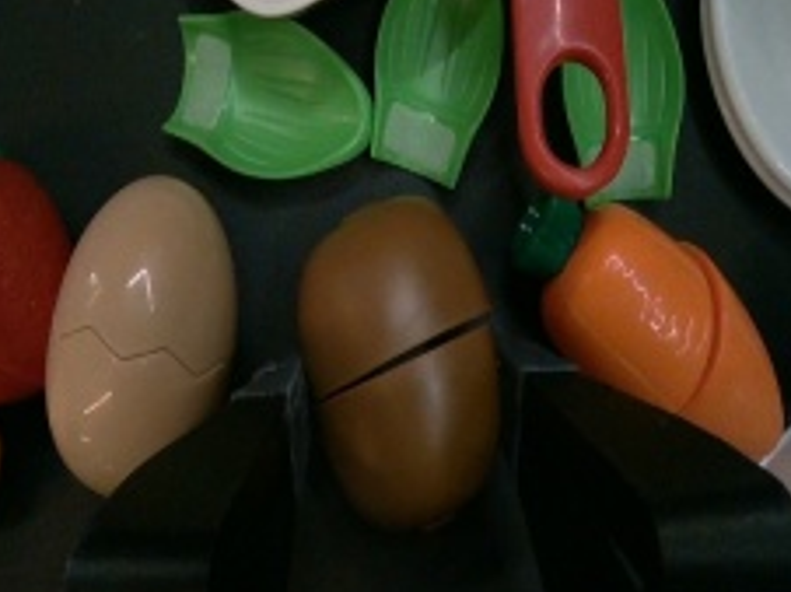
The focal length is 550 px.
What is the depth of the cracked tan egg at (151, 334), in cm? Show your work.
Physical size ≈ 4.0 cm
Edges: (50, 334), (232, 334)
Size in the image = 232 − 50 = 182 px
Distance from the camera = focal length × physical size / size in the image = 550 × 4.0 / 182 = 12.1 cm
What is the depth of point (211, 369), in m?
0.132
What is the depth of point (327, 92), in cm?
15.4
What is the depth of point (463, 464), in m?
0.122
